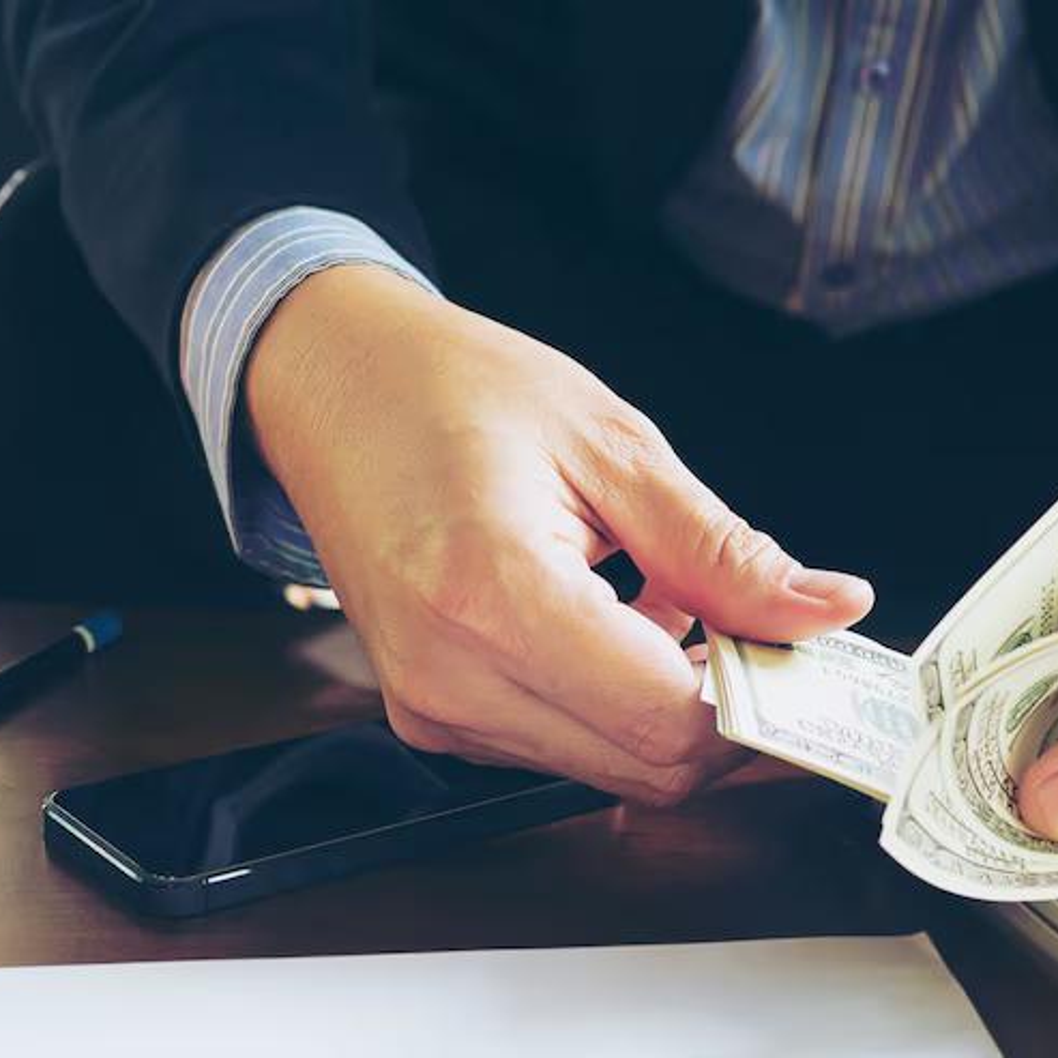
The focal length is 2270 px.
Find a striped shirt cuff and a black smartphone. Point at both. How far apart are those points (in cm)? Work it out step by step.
Striped shirt cuff: at (228, 348), depth ≈ 56.9 cm
Black smartphone: at (288, 816), depth ≈ 48.5 cm
Gap in the image plane ≈ 11.1 cm
Depth gap = 56.9 - 48.5 = 8.4 cm
Total distance = sqrt(gap in the image plane^2 + depth gap^2) = sqrt(11.1^2 + 8.4^2) = 13.9 cm
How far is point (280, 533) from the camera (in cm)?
60.7
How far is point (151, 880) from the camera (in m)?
0.454
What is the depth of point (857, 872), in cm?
49.8
